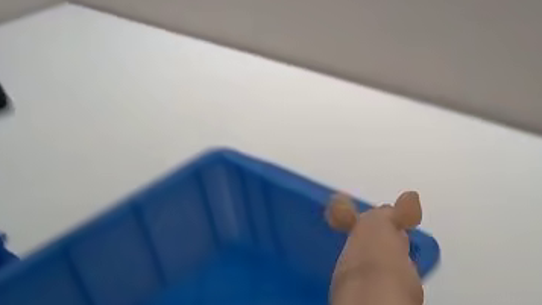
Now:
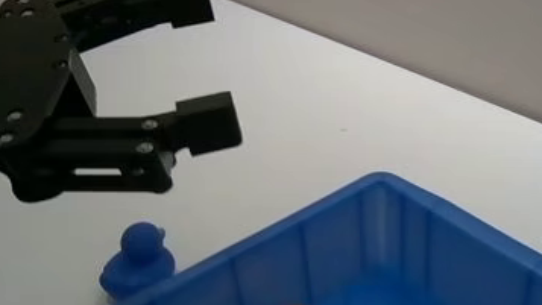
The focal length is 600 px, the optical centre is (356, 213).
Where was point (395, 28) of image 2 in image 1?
[247, 16]
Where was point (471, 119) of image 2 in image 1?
[325, 96]
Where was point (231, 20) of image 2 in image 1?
[81, 25]
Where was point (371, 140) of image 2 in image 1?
[228, 126]
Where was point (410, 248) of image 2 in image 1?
[257, 219]
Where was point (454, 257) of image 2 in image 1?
[294, 220]
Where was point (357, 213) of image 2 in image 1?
[199, 191]
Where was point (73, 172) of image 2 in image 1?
out of view
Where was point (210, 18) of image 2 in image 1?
out of view
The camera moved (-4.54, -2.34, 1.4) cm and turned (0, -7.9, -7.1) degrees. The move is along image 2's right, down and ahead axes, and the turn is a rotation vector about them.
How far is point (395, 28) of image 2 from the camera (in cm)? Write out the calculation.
Match in image 1: (247, 16)
Lens distortion: small
With the camera's turn undone = (247, 16) rotated by (0, 7.9, 7.1) degrees = (355, 12)
Shift in x = 355 − 395 = -40 px
Pixels from centre = 355 − 356 = -1 px
Depth = (focal length × move right − pixels from centre × move ahead) ÷ shift = (600 × (-4.54) − (-1) × 1.4) ÷ (-40) = (-2724 − (-1.4)) ÷ (-40) = -2722.6 ÷ (-40) = 68.1 cm
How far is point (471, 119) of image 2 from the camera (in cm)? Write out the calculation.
Match in image 1: (325, 96)
Lens distortion: small
With the camera's turn undone = (325, 96) rotated by (0, 7.9, 7.1) degrees = (422, 98)
Shift in x = 422 − 471 = -49 px
Pixels from centre = 422 − 356 = 66 px
Depth = (focal length × move right − pixels from centre × move ahead) ÷ shift = (600 × (-4.54) − 66 × 1.4) ÷ (-49) = (-2724 − 92.4) ÷ (-49) = -2816.4 ÷ (-49) = 57.5 cm
